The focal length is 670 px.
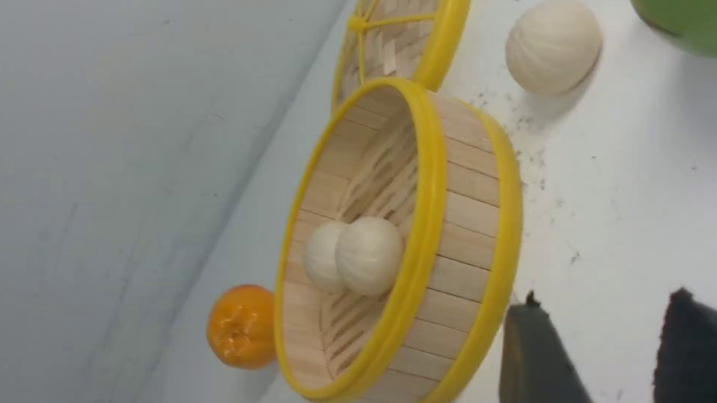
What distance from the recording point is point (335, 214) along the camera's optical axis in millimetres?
562

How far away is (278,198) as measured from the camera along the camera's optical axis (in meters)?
0.843

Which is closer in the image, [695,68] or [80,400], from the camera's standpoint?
[695,68]

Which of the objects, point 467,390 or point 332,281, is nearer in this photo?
point 467,390

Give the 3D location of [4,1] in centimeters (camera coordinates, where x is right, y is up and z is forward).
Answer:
(-40.6, 23.0, 76.0)

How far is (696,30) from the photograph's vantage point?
0.800ft

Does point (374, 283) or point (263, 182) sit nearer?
point (374, 283)

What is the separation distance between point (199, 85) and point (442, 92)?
0.449 meters

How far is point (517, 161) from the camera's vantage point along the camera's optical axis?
1.337ft

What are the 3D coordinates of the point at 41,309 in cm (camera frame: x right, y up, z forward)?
(-51.8, -17.6, 109.4)

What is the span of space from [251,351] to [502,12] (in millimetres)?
384

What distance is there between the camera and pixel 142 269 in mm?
1088

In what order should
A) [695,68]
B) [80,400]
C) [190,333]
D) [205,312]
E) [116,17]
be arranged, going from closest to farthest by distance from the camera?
1. [695,68]
2. [116,17]
3. [205,312]
4. [190,333]
5. [80,400]

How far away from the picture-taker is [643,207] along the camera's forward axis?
311mm

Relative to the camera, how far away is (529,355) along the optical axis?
0.095 metres

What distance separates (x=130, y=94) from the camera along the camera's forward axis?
2.846 feet

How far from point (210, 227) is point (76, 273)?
22.5cm

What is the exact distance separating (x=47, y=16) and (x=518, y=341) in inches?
32.15

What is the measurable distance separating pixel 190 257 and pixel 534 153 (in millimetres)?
803

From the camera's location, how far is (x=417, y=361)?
380 mm

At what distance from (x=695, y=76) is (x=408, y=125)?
21.8 centimetres

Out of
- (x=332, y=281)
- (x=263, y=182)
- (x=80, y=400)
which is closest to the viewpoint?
(x=332, y=281)

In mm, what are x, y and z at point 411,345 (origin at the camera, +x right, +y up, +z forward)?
(29, -79, 374)
